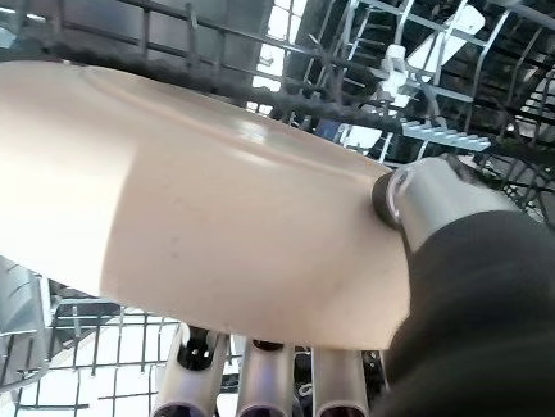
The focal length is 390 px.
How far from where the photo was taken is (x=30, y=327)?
31.4 centimetres

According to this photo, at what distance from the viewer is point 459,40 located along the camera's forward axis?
27.8 cm

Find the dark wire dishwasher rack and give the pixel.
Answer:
[535, 98]

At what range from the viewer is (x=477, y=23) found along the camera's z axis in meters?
0.272

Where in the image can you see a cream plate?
(173, 212)

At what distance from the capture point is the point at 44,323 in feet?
0.951

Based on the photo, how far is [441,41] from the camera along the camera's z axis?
26.8 centimetres
